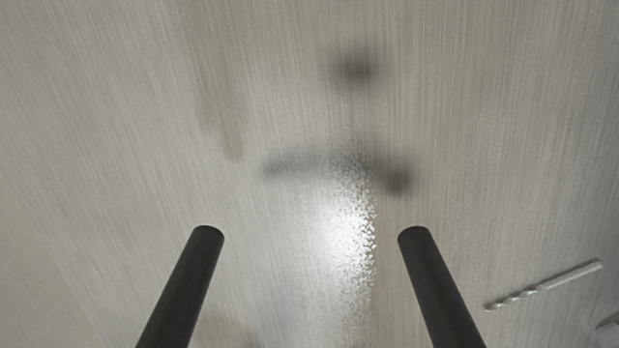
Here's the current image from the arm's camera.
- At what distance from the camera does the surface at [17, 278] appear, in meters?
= 1.719
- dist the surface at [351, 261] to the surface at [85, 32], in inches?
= 7.5
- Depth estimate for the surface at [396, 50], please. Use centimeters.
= 11.1
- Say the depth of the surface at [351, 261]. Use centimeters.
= 15.4
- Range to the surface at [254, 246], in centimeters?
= 16.3
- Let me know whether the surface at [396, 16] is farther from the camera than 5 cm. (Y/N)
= Y
